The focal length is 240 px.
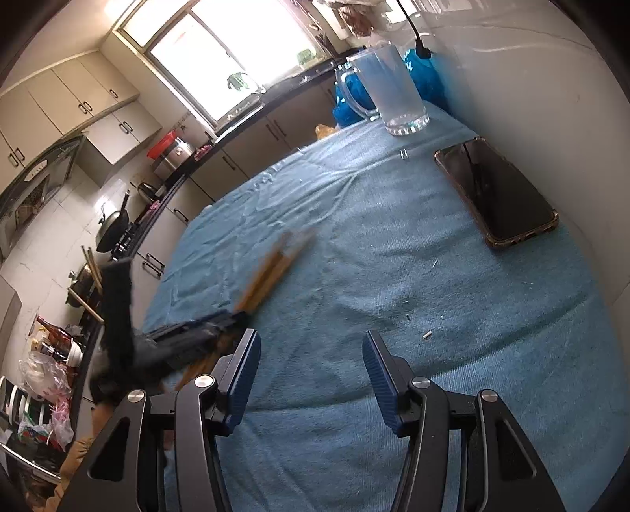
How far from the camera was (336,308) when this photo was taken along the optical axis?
20.9 centimetres

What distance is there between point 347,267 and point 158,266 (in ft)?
4.060

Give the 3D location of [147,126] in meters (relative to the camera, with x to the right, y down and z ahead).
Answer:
(-1.403, -1.259, 1.448)

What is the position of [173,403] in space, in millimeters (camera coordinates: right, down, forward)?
(-48, 46, 66)

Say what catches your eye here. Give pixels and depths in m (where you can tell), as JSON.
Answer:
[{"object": "black phone", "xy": [500, 193], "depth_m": 0.164}, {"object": "chopsticks", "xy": [276, 264], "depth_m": 0.286}, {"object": "glass mug", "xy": [390, 91]}]

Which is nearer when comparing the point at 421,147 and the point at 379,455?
the point at 379,455

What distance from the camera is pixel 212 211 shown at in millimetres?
587

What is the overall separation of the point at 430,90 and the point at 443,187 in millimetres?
481

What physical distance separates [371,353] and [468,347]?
3.17 inches

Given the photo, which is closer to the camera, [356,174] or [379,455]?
[379,455]

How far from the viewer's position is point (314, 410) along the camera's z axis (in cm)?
16.3

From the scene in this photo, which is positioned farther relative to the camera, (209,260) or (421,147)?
(209,260)

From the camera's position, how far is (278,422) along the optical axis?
17.0 centimetres

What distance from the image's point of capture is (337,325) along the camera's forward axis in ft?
0.653

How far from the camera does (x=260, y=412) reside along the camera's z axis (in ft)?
0.602

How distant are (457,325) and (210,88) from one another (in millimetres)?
2290

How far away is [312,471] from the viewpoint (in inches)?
5.12

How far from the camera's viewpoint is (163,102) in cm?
141.8
